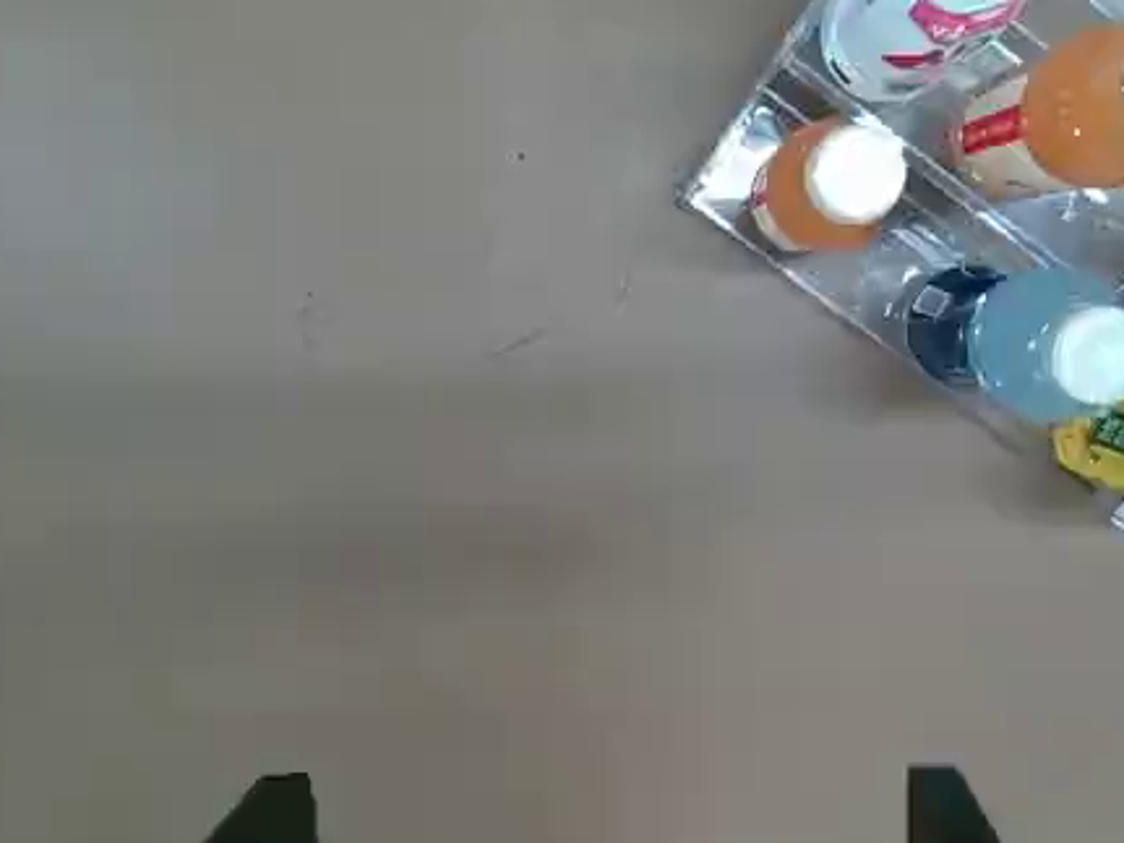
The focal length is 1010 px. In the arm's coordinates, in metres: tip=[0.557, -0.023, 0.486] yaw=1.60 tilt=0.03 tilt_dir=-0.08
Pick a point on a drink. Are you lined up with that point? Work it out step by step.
Drink: at (1099, 116)
Spot straight below the gripper: (667, 400)
Gap right in the picture ≈ 0.158 m
Gap up in the picture ≈ 0.131 m
Picture right, in the arm's axes = (cos(yaw), sin(yaw)) = (cos(1.60), sin(1.60)) = (-0.029, 1.000)
Picture up, in the arm's axes = (-sin(yaw), cos(yaw)) = (-1.000, -0.029)
Move = gap right * picture right + gap up * picture up = 0.158 * (-0.029, 1.000) + 0.131 * (-1.000, -0.029) = (-0.136, 0.154) m
New position = tip + move = (0.557, -0.023) + (-0.136, 0.154) = (0.421, 0.131) m
Length of the move = sqrt((-0.136)^2 + 0.154^2) = 0.205 m
Lined up (within 0.02 m)? 0.205 >= 0.02, so no
